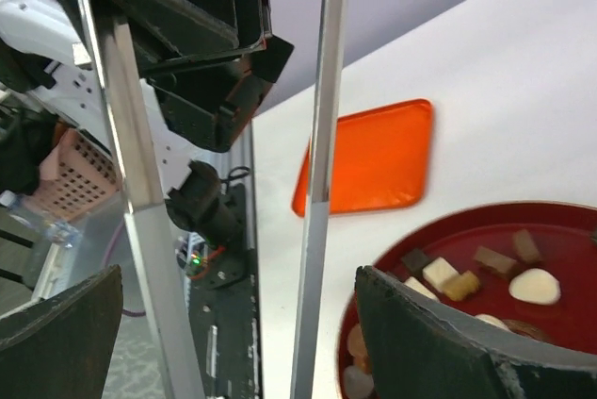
Input: In photo terms, if a rope tied to the red plate at (591, 323) is pulled leftwards, does the red plate at (591, 323) move toward the centre or away from the centre?
Output: toward the centre
Input: If the image were mirrored left to right before planning, on which side, left or right, would the chocolate at (524, 247) appear?
Output: left
Input: After turning this image 90 degrees to the left, is the chocolate at (524, 247) in the bottom or top half?
Output: top
